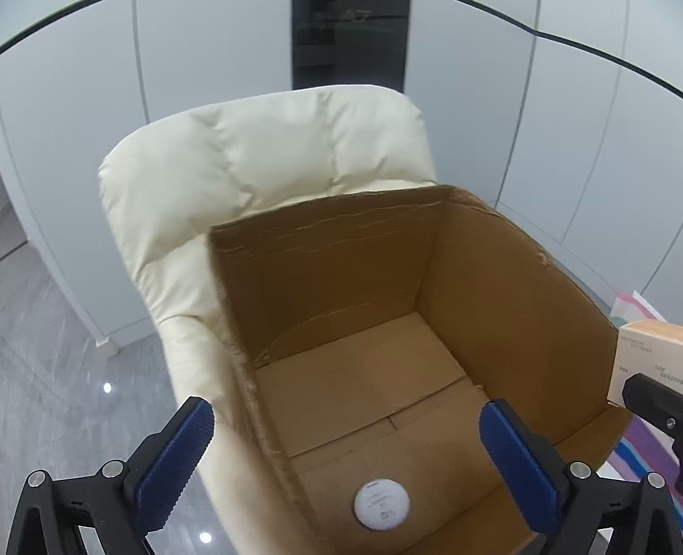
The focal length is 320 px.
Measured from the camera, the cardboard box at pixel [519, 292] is 29.4 cm away.
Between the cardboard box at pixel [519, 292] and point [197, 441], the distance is 31.4 cm.
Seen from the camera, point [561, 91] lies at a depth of 96.7 cm.
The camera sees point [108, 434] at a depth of 66.4 cm.
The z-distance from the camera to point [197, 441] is 8.7 cm.
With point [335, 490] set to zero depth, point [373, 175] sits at 21.2 cm.
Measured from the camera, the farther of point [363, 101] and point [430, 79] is point [430, 79].
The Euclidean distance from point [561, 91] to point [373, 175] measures 121.5 cm.
